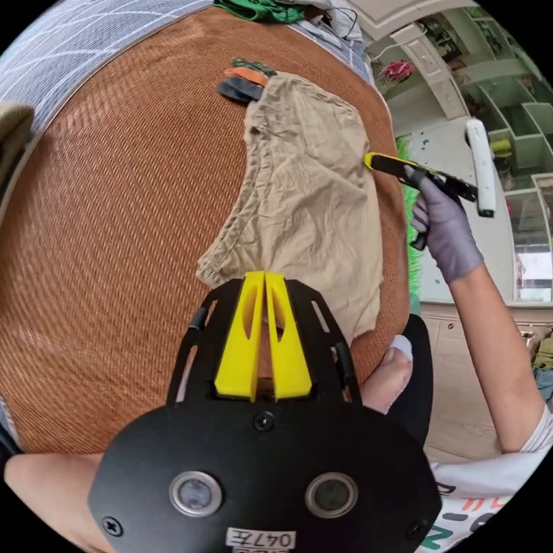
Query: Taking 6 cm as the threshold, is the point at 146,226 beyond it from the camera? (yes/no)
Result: Yes.
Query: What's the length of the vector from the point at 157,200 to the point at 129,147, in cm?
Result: 6.3 cm.
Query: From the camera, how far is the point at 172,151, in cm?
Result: 14.1 cm.
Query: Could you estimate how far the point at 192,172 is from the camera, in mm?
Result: 154 mm.
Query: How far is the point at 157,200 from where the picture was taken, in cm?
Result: 13.7 cm.
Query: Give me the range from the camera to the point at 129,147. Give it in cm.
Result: 11.7 cm.
